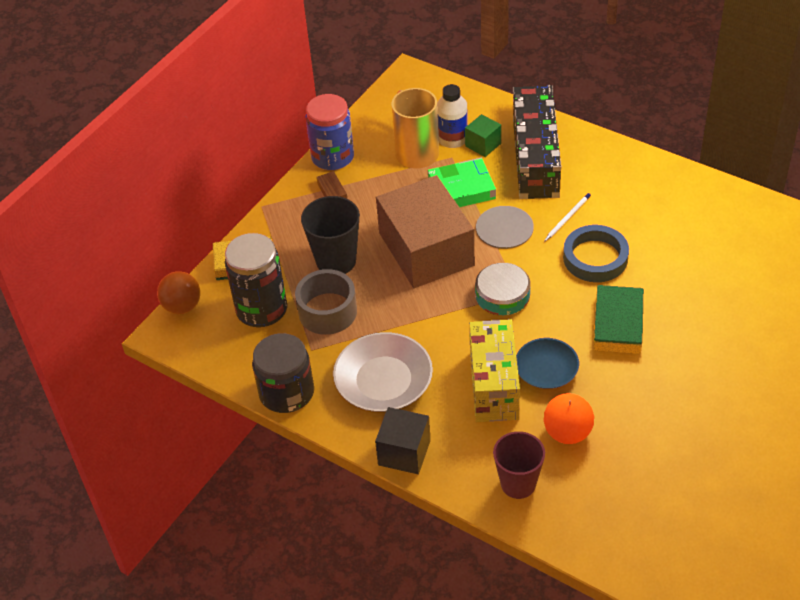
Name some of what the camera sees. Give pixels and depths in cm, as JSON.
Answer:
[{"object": "cup", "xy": [330, 224], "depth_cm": 214.5}, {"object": "jar", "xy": [283, 373], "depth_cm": 189.9}]

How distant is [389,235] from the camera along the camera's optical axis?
7.005 ft

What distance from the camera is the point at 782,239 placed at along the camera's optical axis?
7.019ft

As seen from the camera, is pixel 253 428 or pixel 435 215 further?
pixel 253 428

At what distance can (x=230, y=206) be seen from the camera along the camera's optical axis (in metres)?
2.631

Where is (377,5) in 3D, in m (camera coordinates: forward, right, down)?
(4.092, -0.068, -0.895)

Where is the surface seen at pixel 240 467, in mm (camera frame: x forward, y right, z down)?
(3018, -358, 376)

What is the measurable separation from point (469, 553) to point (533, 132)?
1.023m

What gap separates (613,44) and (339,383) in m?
2.236

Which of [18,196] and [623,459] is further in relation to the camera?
[18,196]

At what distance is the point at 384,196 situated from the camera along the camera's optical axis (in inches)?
83.82

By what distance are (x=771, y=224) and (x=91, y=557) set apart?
1601 mm

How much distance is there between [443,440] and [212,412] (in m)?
1.077

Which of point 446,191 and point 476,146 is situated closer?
point 446,191

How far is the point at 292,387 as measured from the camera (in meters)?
1.922

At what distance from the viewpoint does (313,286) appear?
6.867 feet

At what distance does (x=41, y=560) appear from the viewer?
2.890 metres

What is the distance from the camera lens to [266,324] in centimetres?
206.9
